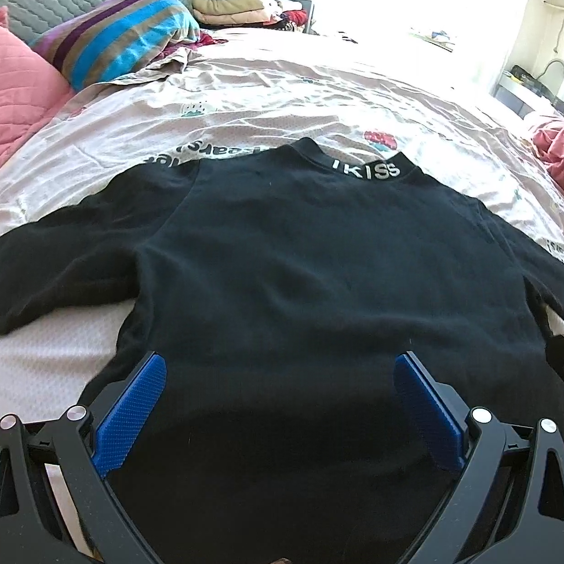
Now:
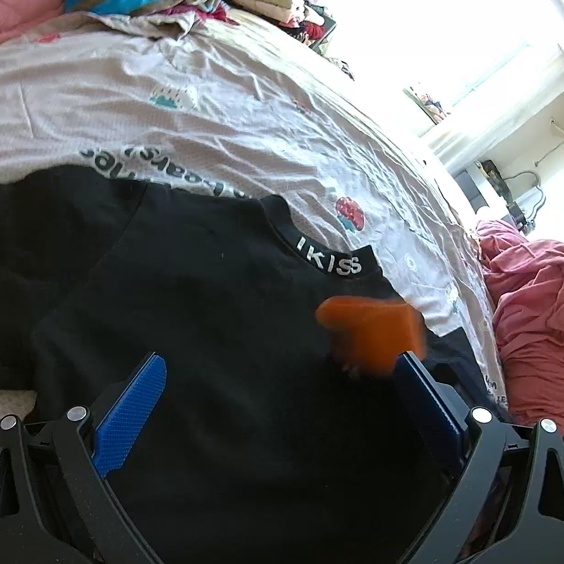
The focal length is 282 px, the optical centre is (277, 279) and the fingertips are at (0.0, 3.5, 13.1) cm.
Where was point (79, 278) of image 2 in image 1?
[166, 217]
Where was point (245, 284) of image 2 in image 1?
[296, 195]
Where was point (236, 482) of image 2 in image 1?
[313, 332]
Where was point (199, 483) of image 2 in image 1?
[278, 335]
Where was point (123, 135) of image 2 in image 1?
[171, 144]
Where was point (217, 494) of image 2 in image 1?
[296, 343]
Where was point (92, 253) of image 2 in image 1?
[172, 204]
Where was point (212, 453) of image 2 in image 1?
[289, 311]
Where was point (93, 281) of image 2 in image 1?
[177, 217]
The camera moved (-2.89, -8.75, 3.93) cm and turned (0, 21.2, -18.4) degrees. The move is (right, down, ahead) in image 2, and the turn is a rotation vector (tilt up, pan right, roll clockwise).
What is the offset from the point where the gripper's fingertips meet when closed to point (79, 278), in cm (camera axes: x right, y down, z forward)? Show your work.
Match in image 1: (166, 217)
Lens distortion: too large to triangulate
Depth ~ 13.1 cm
Right of the camera ~ -11.3 cm
Down from the camera ~ -0.1 cm
Offset = (right, down, depth) - fingertips = (-11.3, -0.1, 13.1) - (0.0, 3.5, 13.1) = (-11.3, -3.6, 0.0) cm
Between the fingers? no
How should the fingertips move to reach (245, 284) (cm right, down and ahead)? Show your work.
Match in image 1: (296, 195)
Lens distortion: small
Corrected for the turn = (296, 195) rotated by (0, -21.2, 18.4) degrees = (218, 186)
Disparity in y = 186 - 284 = -98 px
Pixels from centre = 186 - 279 = -93 px
Depth = (focal length * move down - pixels from centre * move ahead) / disparity = (282 * (-8.75) - (-93) * 3.93) / (-98) = (-2467.5 - (-365.49)) / (-98) = -2102.01 / (-98) = 21.4 cm
Right of the camera = (x - centre x) * depth / focal length = (245 - 277) * 21.4 / 282 = -2.4 cm
Down from the camera = (y - centre y) * depth / focal length = (284 - 279) * 21.4 / 282 = 0.4 cm
Offset = (right, down, depth) - fingertips = (-2.4, 0.4, 21.4) - (0.0, 3.5, 13.1) = (-2.4, -3.1, 8.3) cm
Between the fingers? no
